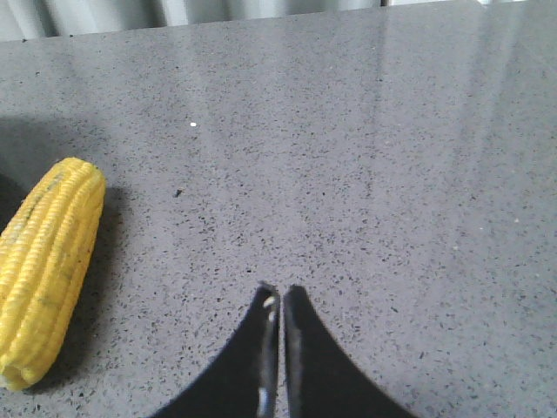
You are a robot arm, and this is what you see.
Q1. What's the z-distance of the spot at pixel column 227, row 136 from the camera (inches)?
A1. ~15.1in

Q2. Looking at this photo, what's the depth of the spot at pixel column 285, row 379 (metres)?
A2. ~0.098m

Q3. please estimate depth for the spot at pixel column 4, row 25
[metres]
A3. ~0.570m

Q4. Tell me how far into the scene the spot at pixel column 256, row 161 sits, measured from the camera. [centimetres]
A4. ~35.2cm

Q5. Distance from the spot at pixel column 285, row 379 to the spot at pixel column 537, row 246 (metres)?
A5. ~0.234m

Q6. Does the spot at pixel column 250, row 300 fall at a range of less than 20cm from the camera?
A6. no

